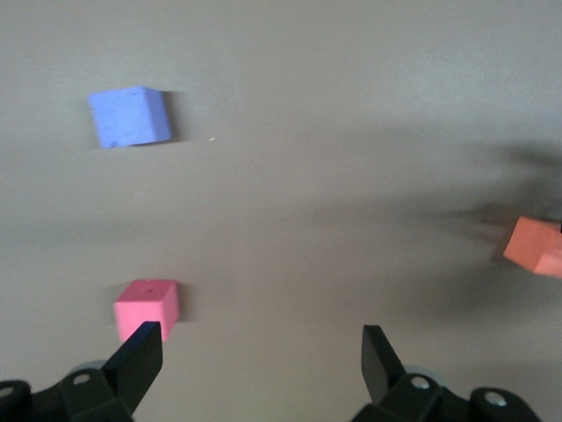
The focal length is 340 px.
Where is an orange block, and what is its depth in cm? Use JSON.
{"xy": [536, 246], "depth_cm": 43.9}
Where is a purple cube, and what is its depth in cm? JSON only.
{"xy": [130, 116], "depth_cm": 36.6}
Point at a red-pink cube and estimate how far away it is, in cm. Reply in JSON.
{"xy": [147, 309], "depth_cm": 43.2}
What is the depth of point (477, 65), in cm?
41.4
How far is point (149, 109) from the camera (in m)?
0.371
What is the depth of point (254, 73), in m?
0.410
